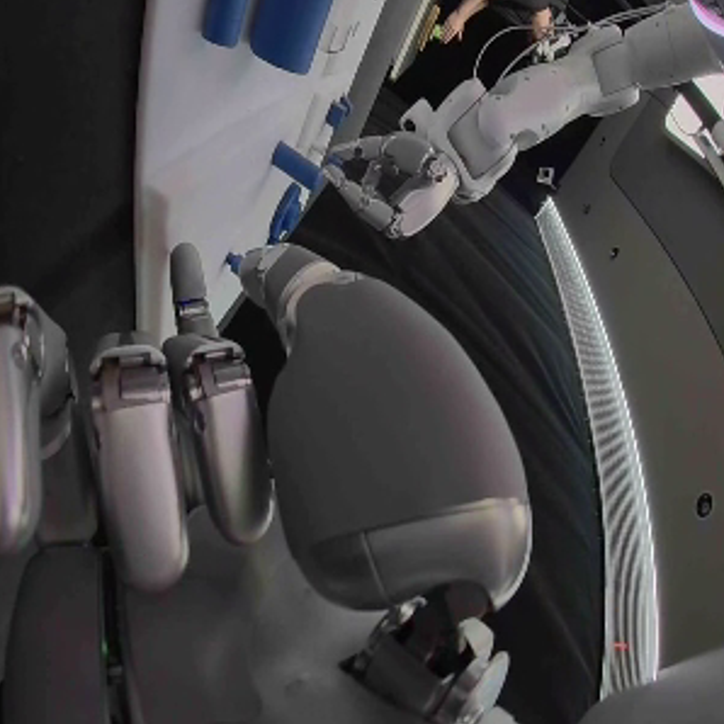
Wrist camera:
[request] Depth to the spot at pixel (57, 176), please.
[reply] Roughly 62 millimetres.
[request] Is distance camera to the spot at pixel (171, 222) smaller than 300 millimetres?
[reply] yep
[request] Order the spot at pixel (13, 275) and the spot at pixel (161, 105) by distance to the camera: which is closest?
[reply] The spot at pixel (13, 275), by the look of it.
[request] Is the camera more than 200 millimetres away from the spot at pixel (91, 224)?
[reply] nope
